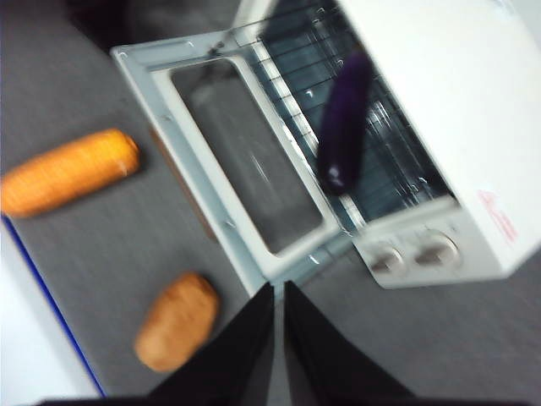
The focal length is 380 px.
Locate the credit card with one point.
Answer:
This photo doesn't show any credit card.
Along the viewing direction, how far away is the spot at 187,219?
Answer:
The estimated depth of the spot at 187,219 from the camera is 43.0 centimetres.
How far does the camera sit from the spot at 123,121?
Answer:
In this image, the depth of the spot at 123,121 is roughly 43.3 centimetres.
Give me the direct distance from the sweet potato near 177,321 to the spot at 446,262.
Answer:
The Euclidean distance from the sweet potato near 177,321 to the spot at 446,262 measures 25.1 centimetres.
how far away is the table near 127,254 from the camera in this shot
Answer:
The distance between the camera and the table near 127,254 comes out to 39.9 centimetres.
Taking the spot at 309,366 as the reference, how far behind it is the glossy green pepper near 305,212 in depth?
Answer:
I can't answer that: there isn't a glossy green pepper in the photo.
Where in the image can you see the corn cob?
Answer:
68,172
